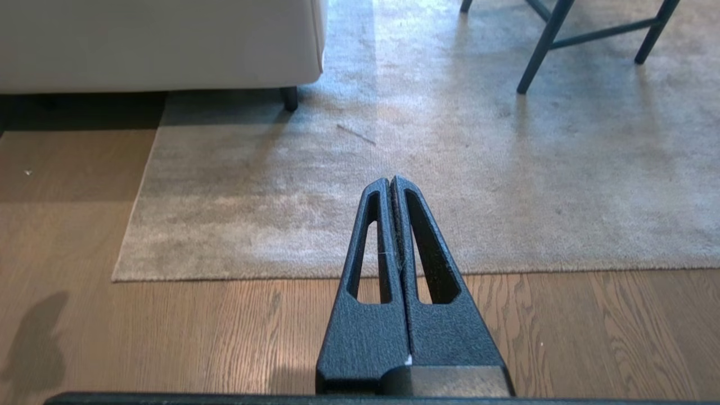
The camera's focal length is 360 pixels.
Could you work out the distance between point (484,183) and the floor seen at (169,337) in meters? A rough figure will do. Return JSON. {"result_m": 0.73}
How far does point (215,288) sit from point (274,79) in meters? A rough figure will do. Return JSON. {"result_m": 0.45}
Which one is closer to the lens, the floor seen at (169,337) or point (91,207), in this image? Return JSON. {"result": "floor seen at (169,337)"}
What distance is point (274,79) from the camera at in meters? A rough figure will do. Return JSON. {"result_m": 0.77}
What's the camera's distance to point (484,183) in meters? A rough figure will do. Return JSON. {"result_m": 0.84}
Distance of point (517,295) relative to point (91,207) in meters? A rough figure will do. Return JSON. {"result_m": 0.95}
Which is the more faraway one, point (275,120) or point (215,288)? Return JSON. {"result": "point (275,120)"}
Am I right that point (517,295) is closer to the camera than point (84,171), or not? Return JSON. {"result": true}
